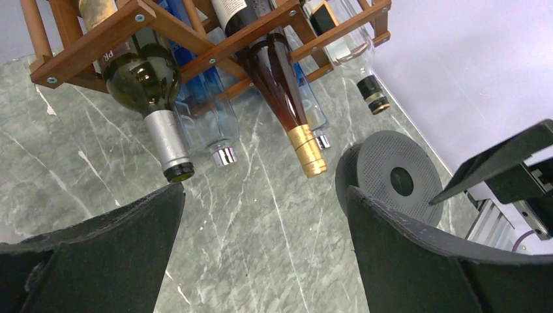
Of the wine bottle at x=139, y=70 and the blue bottle at x=204, y=113, which one is closer to the gripper's fingertips?
(A) the wine bottle
(B) the blue bottle
Answer: A
Do the gripper's fingertips sit more than 90 millimeters away from the rack at x=68, y=68, measured in a straight line?
(A) No
(B) Yes
Answer: B
